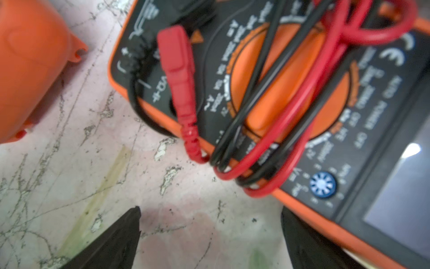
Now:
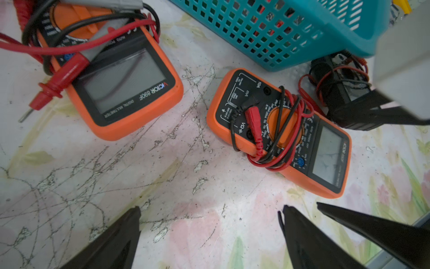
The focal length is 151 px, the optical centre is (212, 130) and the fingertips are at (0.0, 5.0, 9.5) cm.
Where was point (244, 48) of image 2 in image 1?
out of view
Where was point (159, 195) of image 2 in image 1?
[112, 205]
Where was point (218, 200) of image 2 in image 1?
[207, 196]
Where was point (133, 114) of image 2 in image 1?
out of view
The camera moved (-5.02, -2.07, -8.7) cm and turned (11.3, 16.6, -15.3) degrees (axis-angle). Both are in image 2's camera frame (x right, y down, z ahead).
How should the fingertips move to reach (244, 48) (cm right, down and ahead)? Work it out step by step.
Match in image 1: out of view, so can't triangulate
Estimated depth ≈ 19.9 cm
Right of the camera ≈ 4.3 cm
Down from the camera ≈ -10.1 cm
Offset = (right, down, depth) − fingertips = (4.3, -10.1, 19.9) − (0.0, 5.0, 9.5) = (4.3, -15.1, 10.4) cm
Would closing now pinch that exact spot? no
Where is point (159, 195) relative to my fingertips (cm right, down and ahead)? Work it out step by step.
Match in image 1: (112, 205)
Lens distortion: small
Corrected for the turn = (112, 205) rotated by (-11.3, -16.6, 15.3) degrees = (-25, 229)
Disparity in x = -25 − 159 = -184 px
Pixels from centre = -25 − 212 = -237 px
Depth = (focal length × move right − pixels from centre × move ahead) ÷ disparity = (151 × (-5.02) − (-237) × (-8.7)) ÷ (-184) = (-758.02 − 2061.9) ÷ (-184) = -2819.92 ÷ (-184) = 15.3 cm
Right of the camera ≈ -5.3 cm
Down from the camera ≈ 6.1 cm
Offset = (right, down, depth) − fingertips = (-5.3, 6.1, 15.3) − (0.0, 5.0, 9.5) = (-5.3, 1.1, 5.8) cm
Would closing now pinch that exact spot? no
